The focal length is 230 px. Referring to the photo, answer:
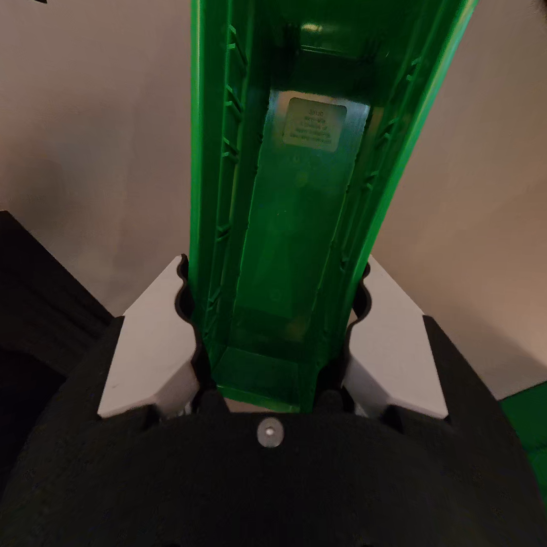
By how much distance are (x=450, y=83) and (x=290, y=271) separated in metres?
0.181

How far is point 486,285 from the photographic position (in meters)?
0.204

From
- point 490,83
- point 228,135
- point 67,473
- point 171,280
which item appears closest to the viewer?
point 67,473

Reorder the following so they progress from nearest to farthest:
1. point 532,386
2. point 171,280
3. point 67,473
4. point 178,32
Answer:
point 67,473, point 171,280, point 178,32, point 532,386

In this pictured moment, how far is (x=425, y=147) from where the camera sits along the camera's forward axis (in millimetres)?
180

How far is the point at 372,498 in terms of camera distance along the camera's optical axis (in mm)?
41

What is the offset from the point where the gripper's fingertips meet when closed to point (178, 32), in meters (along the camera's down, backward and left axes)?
(-0.177, -0.030, 0.076)

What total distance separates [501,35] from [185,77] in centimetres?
23.0

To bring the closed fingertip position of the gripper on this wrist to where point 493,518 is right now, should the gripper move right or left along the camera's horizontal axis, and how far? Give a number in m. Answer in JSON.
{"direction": "right", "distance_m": 0.039}

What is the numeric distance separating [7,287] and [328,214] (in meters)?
0.417

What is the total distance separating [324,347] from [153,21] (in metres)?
0.282

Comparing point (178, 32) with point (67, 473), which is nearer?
point (67, 473)

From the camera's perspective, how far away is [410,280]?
0.699 feet

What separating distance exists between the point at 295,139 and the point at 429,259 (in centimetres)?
15.4

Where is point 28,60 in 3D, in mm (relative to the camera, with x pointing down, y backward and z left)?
(-192, -207, 221)

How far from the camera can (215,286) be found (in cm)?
15.5

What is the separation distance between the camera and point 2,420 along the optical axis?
27.5cm

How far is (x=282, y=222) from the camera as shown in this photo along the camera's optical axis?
0.626 feet

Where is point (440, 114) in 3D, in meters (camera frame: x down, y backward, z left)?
(-0.120, -0.173, -0.126)

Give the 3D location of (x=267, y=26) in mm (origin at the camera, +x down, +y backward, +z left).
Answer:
(-147, -136, 4)

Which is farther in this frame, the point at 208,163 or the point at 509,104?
the point at 509,104

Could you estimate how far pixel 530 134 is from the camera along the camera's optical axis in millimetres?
168

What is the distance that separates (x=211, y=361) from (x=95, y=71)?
0.886 feet

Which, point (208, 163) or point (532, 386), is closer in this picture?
point (208, 163)

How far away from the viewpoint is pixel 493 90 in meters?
0.164

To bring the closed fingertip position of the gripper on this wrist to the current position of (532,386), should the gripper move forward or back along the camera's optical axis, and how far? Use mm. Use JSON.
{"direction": "forward", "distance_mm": 71}

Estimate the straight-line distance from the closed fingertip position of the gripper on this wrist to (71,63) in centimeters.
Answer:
25.1
